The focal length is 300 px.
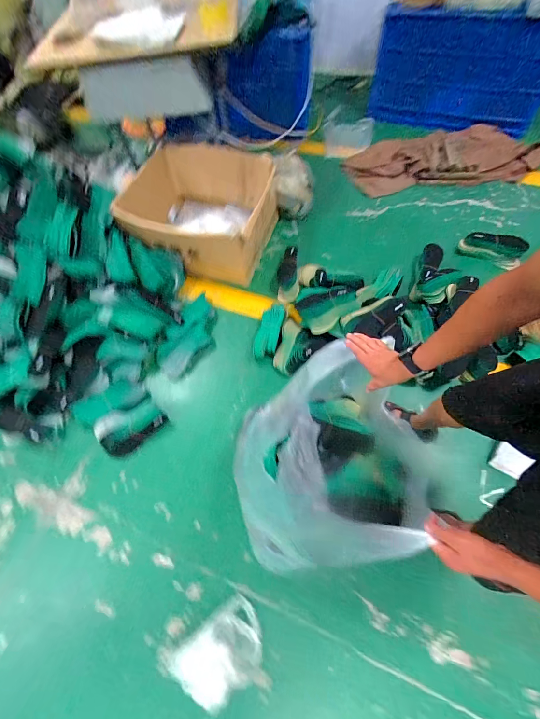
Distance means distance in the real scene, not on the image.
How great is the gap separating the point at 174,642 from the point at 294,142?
2.776 metres

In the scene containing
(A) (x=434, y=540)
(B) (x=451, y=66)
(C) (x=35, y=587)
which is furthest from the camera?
(B) (x=451, y=66)

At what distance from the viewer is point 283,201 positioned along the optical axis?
1.749 meters

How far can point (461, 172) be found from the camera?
1.682 meters

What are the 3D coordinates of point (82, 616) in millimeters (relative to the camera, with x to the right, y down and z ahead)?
(-670, 919, 1074)

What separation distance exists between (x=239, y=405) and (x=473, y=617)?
109.3 cm

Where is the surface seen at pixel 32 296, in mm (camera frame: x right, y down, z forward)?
(-1087, -291, 1376)

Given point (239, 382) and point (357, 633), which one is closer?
point (357, 633)

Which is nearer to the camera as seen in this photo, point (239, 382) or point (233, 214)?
point (239, 382)

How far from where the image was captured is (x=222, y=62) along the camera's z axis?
2016 mm

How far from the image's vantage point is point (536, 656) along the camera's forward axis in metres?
0.932

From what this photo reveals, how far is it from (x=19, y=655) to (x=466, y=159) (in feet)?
9.867

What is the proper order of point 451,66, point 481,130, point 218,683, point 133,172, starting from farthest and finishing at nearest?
point 133,172, point 481,130, point 451,66, point 218,683

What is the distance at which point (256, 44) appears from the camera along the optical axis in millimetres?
1694

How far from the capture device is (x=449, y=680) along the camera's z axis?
91.1 centimetres

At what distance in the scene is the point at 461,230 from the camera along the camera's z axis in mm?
1603

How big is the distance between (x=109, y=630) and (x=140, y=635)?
113mm

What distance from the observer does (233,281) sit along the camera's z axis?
1.711 m

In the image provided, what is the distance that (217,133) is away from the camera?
7.055 ft

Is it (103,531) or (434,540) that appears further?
(103,531)

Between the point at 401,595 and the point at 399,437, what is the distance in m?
0.520

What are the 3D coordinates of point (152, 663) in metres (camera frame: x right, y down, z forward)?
(-0.382, 0.987, 0.976)

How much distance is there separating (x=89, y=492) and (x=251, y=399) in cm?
74.8
